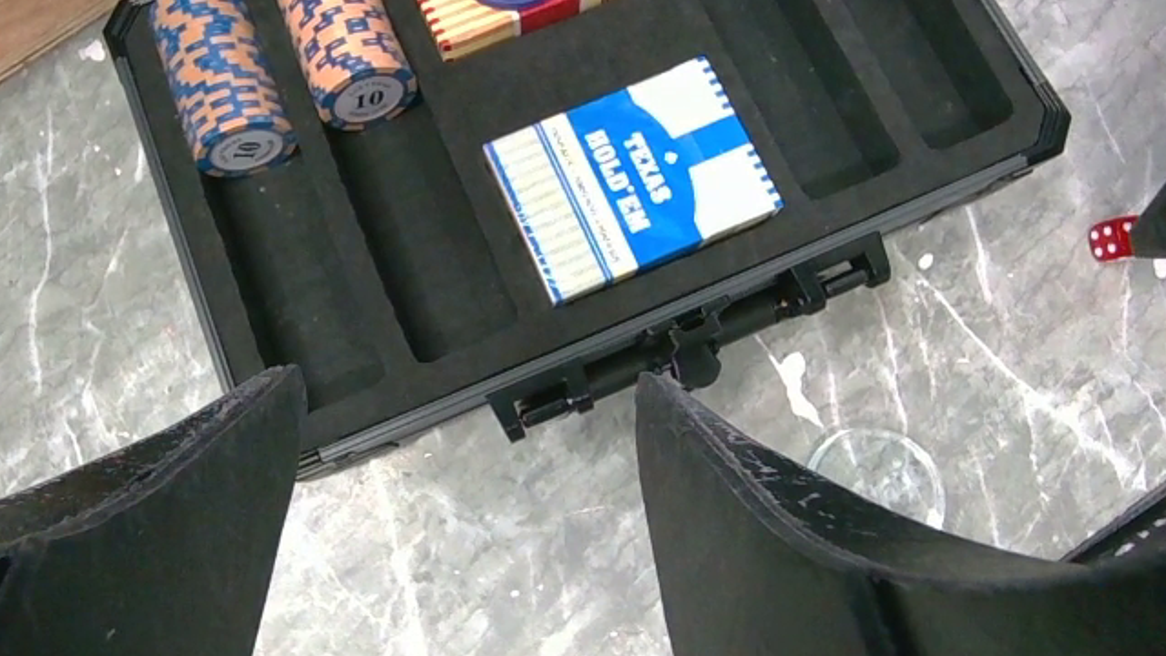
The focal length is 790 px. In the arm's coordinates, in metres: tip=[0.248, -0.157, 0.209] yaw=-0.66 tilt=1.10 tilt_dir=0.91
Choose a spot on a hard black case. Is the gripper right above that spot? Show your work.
Hard black case: pixel (354, 256)
Spot straight below the gripper: (484, 433)
Gap right in the picture ≈ -0.048 m
Gap up in the picture ≈ 0.062 m
Picture right, in the arm's axes = (cos(yaw), sin(yaw)) = (cos(-0.66), sin(-0.66)) = (0.790, -0.613)
Picture up, in the arm's axes = (-sin(yaw), cos(yaw)) = (0.613, 0.790)
Move = gap right × picture right + gap up × picture up = -0.048 × (0.790, -0.613) + 0.062 × (0.613, 0.790) = (0.000, 0.078) m
New position = tip + move = (0.248, -0.157) + (0.000, 0.078) = (0.248, -0.079) m
Distance to move = √(0.000² + 0.078²) = 0.078 m
Lined up (within 0.02 m)? 0.078 ≥ 0.02, so no
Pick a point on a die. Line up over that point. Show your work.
Die: pixel (1110, 241)
Spot straight below the gripper: (484, 433)
Gap right in the picture ≈ 0.275 m
Gap up in the picture ≈ 0.084 m
Picture right, in the arm's axes = (cos(yaw), sin(yaw)) = (cos(-0.66), sin(-0.66)) = (0.790, -0.613)
Picture up, in the arm's axes = (-sin(yaw), cos(yaw)) = (0.613, 0.790)
Move = gap right × picture right + gap up × picture up = 0.275 × (0.790, -0.613) + 0.084 × (0.613, 0.790) = (0.269, -0.102) m
New position = tip + move = (0.248, -0.157) + (0.269, -0.102) = (0.517, -0.259) m
Distance to move = √(0.269² + (-0.102)²) = 0.288 m
Lined up before moving (within 0.02 m)? 0.288 ≥ 0.02, so no
